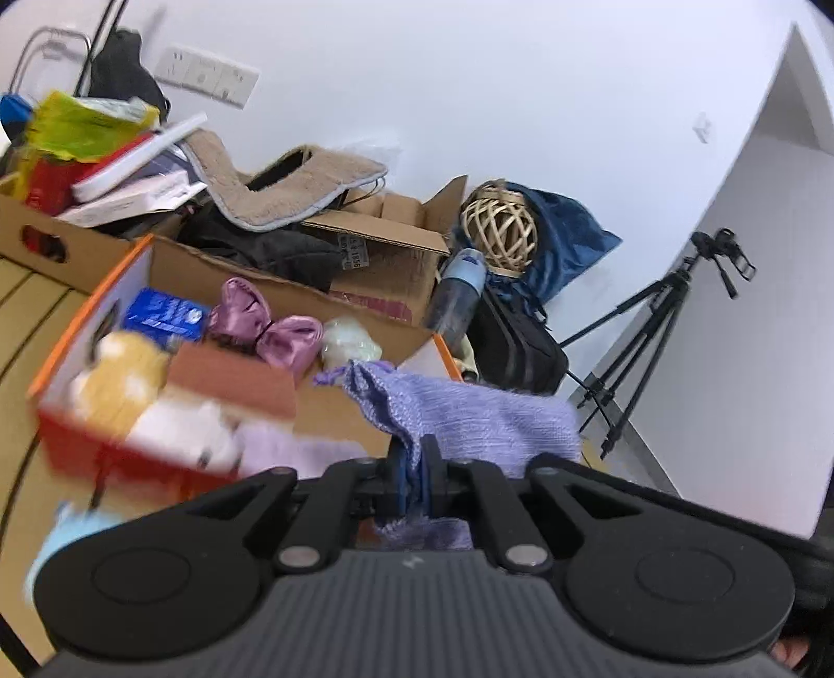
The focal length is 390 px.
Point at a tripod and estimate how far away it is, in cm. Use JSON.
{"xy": [667, 292], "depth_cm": 87.1}
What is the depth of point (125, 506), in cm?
17.1
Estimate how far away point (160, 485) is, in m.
0.168
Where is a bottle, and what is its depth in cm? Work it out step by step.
Position in the image: (453, 304)
Edge pixels: (436, 288), (476, 306)
Size in the image = sqrt((476 - 436)**2 + (306 - 288)**2) = 44 px
Physical size ~ 6.8 cm
Depth = focal length * physical size / size in the image = 390 * 6.8 / 44 = 60.3 cm
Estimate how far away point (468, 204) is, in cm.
85.4
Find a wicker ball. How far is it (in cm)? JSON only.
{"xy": [496, 220], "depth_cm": 79.2}
